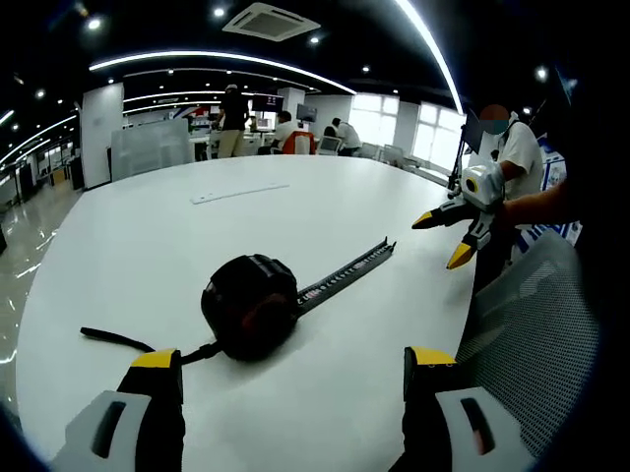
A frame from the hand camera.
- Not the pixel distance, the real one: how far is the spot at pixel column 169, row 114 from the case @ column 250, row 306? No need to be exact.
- About 6.99m apart.
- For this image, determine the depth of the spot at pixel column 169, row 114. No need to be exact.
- Estimated at 4.22m.
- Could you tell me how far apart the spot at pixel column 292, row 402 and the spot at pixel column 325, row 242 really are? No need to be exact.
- ~0.27m
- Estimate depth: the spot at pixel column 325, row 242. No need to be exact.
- I'd say 0.36m.
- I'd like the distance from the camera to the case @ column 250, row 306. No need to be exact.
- Maybe 0.14m.
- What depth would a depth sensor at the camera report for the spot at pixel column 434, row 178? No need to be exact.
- 2.02m from the camera.
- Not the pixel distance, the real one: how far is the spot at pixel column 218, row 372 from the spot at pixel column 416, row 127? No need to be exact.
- It's about 5.66m.
